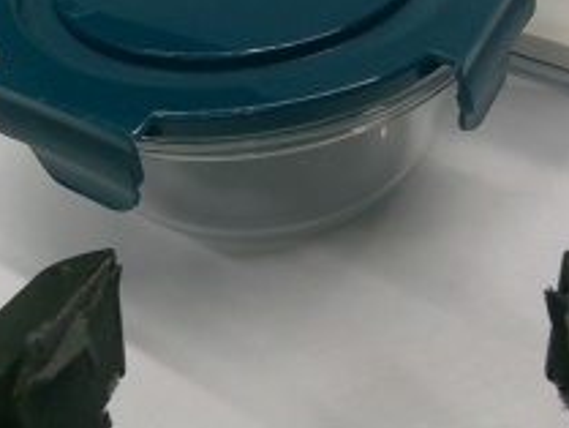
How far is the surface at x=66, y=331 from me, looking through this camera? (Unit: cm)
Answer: 7.5 cm
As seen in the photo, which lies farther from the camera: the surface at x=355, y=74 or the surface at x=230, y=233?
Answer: the surface at x=230, y=233
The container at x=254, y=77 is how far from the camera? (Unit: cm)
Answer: 13.9 cm
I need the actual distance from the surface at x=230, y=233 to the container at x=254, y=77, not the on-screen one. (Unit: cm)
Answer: 6.2 cm
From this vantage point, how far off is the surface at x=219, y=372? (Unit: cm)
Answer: 16.6 cm
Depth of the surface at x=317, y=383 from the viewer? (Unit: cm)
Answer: 16.1 cm
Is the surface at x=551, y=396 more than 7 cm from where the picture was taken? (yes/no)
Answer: yes
